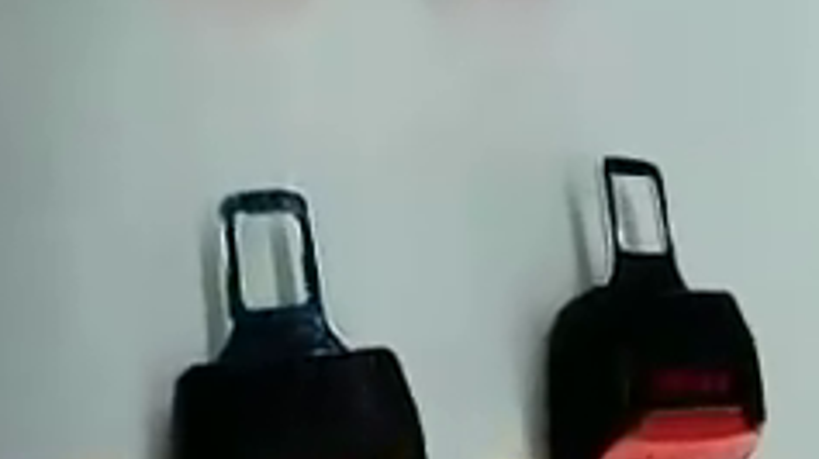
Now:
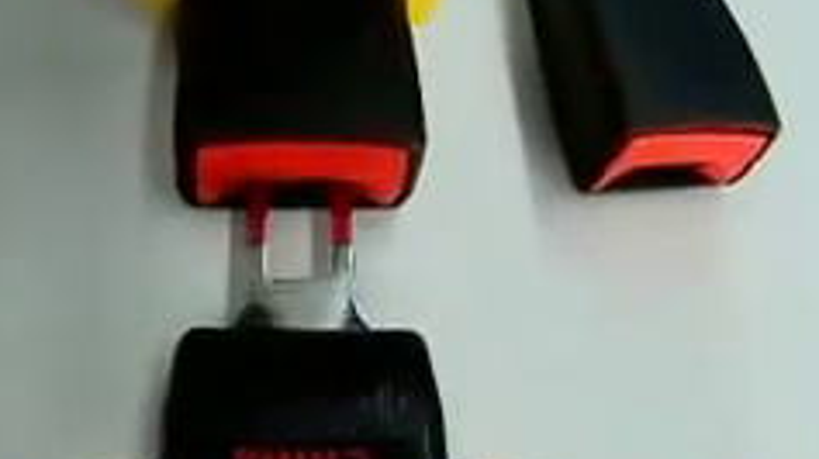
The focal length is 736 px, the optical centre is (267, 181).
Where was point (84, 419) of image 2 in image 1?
[83, 93]
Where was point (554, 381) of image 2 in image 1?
[433, 73]
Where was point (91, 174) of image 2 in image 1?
out of view
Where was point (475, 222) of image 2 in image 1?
out of view
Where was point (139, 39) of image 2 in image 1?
out of view
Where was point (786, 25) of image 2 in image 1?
out of view
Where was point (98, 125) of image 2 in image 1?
out of view
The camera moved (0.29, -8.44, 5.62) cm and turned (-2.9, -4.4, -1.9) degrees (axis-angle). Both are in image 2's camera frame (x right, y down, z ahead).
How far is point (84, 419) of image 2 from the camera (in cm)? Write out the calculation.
In image 1: (83, 93)
Lens distortion: too large to triangulate
Estimated depth: about 14.2 cm
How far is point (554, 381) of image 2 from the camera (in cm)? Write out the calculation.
In image 1: (433, 73)
Lens distortion: too large to triangulate
Estimated depth: about 14.9 cm
